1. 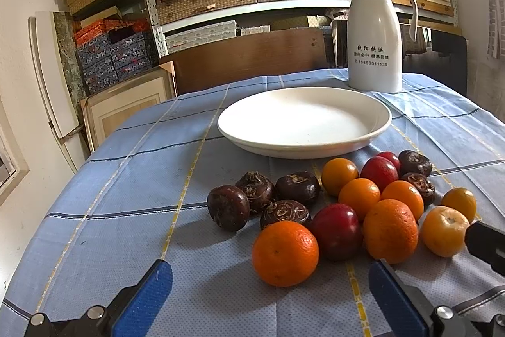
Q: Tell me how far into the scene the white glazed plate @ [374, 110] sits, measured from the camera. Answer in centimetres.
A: 33.8 cm.
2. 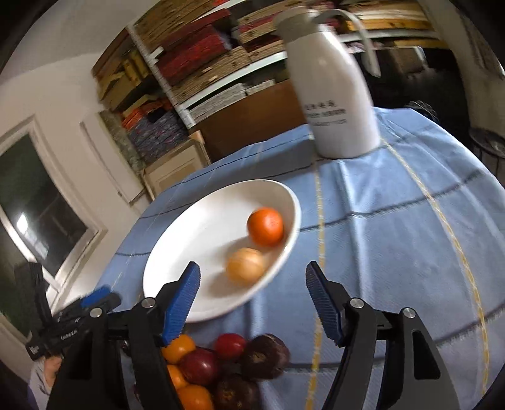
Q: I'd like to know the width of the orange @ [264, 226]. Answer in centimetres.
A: 4.5 cm.
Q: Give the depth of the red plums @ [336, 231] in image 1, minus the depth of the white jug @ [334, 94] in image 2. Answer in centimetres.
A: -9.0 cm.
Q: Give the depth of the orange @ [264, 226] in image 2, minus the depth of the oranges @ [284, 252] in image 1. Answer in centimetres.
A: 7.7 cm.
